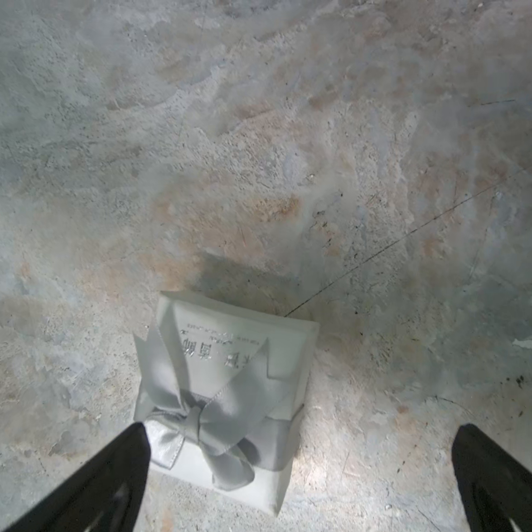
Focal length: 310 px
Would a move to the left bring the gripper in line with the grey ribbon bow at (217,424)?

yep

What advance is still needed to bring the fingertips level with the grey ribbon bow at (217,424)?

23 mm

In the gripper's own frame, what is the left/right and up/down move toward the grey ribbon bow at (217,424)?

34 mm to the left, 22 mm down

